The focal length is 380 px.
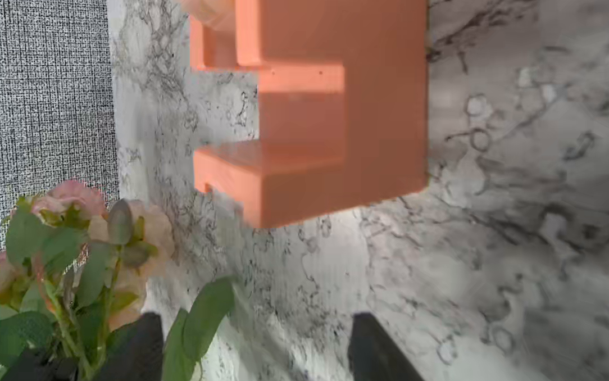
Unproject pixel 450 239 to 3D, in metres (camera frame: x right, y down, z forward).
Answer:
(0.042, 0.012, 0.121)

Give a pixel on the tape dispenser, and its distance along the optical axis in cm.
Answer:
(321, 31), 9.0 cm

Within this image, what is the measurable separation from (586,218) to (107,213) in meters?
0.361

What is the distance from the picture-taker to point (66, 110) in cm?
60.0

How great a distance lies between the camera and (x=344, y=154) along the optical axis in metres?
0.101

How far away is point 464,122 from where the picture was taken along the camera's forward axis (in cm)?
10.9

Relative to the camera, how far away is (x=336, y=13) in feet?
0.299

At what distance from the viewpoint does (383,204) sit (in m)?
0.139

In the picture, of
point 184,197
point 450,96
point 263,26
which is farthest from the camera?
point 184,197

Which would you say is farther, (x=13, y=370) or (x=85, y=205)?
(x=85, y=205)

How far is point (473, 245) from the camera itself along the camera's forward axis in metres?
0.115

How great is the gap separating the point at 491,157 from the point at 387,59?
36 millimetres

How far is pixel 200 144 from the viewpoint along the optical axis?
0.281 metres

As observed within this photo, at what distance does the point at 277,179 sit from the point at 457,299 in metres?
0.067

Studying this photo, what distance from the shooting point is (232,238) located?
25.2 cm

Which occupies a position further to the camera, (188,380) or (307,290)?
(188,380)

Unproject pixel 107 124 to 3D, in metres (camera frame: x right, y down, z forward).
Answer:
(-0.363, -0.113, 0.644)

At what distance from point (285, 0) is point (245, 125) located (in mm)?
138
